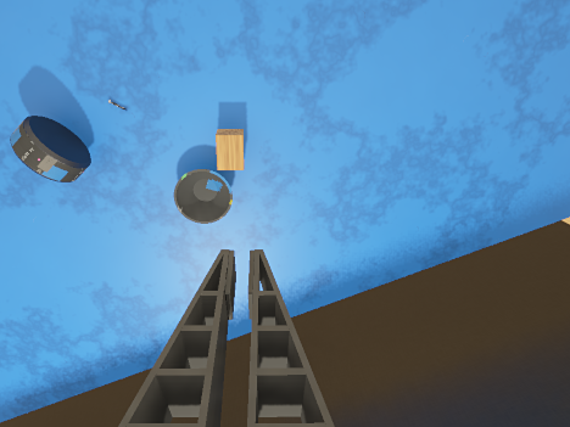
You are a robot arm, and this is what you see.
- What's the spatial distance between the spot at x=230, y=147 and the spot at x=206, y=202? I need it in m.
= 0.10
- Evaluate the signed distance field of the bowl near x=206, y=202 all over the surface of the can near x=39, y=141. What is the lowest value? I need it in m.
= 0.11
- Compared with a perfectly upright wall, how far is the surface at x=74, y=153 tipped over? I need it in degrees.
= 0
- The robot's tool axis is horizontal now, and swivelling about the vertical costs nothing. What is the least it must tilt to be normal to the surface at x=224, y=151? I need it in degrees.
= 90
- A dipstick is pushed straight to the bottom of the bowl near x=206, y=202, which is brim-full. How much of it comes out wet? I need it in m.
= 0.03
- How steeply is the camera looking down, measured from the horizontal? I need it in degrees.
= 66
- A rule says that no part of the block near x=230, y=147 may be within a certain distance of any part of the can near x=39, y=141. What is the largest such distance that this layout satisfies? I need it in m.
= 0.16
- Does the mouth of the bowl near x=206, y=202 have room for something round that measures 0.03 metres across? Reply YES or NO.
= YES
